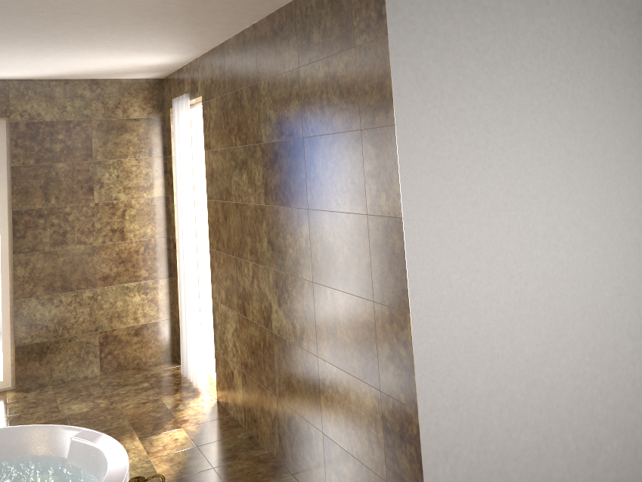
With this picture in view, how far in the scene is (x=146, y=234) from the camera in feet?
19.4

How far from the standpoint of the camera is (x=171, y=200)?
589 centimetres

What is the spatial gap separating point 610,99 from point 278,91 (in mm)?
1685

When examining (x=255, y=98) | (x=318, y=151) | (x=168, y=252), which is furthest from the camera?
(x=168, y=252)

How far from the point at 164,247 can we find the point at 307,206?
2995mm

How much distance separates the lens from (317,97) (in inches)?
121

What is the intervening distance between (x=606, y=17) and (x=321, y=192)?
1.62 m

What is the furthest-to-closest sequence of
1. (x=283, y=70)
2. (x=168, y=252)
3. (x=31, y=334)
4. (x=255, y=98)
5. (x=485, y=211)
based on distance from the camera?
(x=168, y=252)
(x=31, y=334)
(x=255, y=98)
(x=283, y=70)
(x=485, y=211)

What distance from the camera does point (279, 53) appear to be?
343 cm

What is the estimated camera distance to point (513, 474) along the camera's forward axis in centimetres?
287

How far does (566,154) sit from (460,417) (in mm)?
1196

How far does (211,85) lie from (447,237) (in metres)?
2.54

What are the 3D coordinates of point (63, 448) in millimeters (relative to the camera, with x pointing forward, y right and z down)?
(4163, -1488, 1158)

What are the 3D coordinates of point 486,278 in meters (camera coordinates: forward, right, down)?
(2.75, 0.67, 0.15)

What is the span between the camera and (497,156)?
2.74 metres

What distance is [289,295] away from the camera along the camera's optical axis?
3654mm

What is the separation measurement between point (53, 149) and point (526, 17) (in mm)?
4192

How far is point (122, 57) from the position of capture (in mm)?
4603

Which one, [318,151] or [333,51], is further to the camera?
[318,151]

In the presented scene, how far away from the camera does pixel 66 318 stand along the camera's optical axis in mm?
5700

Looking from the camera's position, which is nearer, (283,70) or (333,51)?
(333,51)

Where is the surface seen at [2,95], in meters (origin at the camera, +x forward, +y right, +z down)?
(5.28, -2.62, -1.18)
